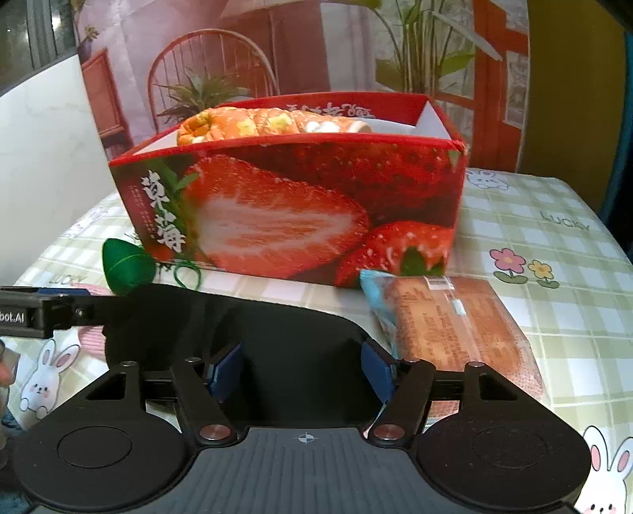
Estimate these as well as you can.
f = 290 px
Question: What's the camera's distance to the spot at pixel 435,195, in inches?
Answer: 6.5in

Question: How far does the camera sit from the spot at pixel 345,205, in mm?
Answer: 191mm

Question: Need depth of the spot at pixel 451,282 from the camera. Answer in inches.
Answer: 7.1in

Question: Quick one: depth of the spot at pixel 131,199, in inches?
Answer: 9.8in

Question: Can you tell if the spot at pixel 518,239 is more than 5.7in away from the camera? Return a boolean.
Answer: True

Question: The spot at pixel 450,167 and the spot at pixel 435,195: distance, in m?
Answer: 0.021m

